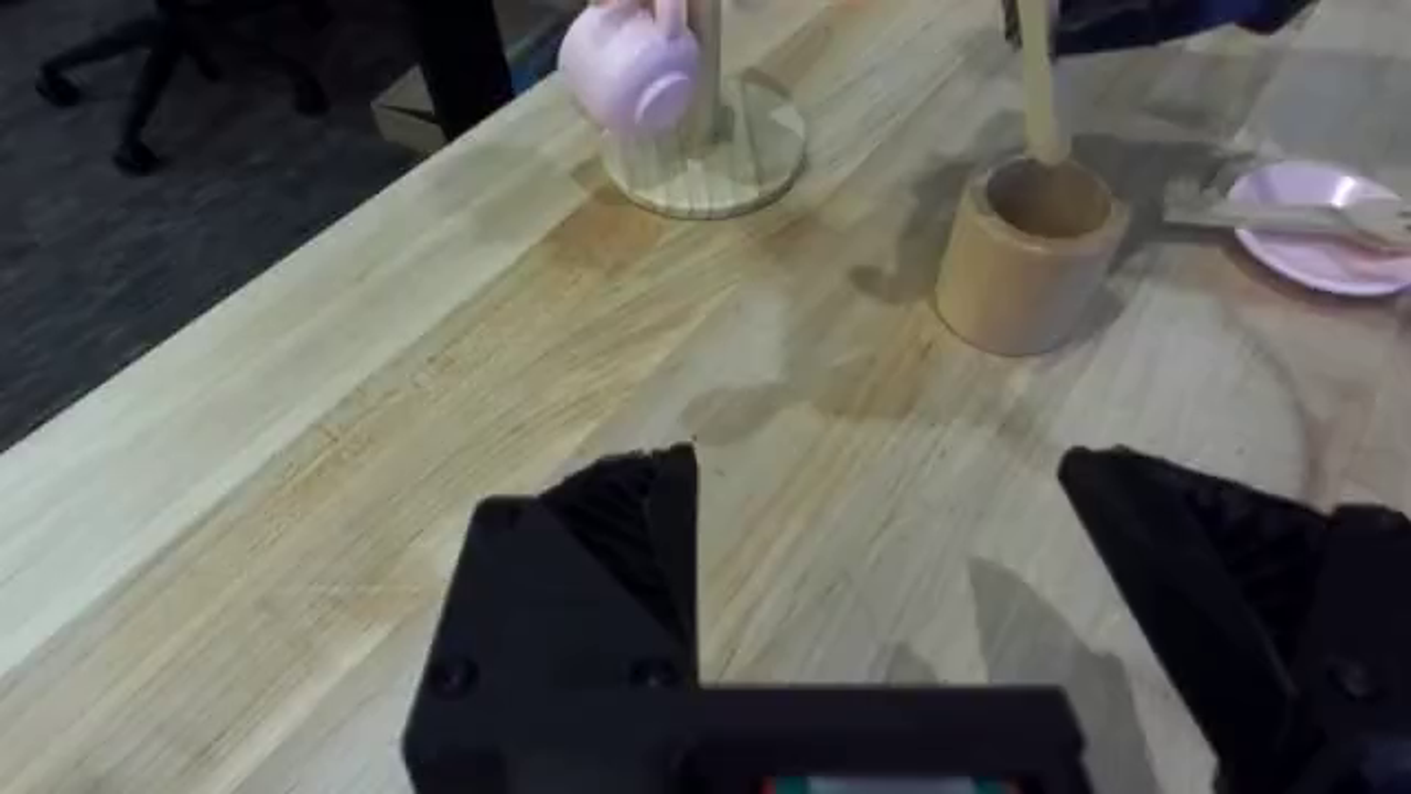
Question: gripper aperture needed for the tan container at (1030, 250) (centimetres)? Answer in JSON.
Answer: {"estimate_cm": 5.7}

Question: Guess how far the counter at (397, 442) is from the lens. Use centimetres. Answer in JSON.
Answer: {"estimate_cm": 30.8}

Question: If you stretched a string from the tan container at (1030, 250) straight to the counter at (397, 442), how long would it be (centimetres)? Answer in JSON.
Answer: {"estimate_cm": 24.2}

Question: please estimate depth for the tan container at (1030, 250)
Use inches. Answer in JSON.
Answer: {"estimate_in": 10.9}

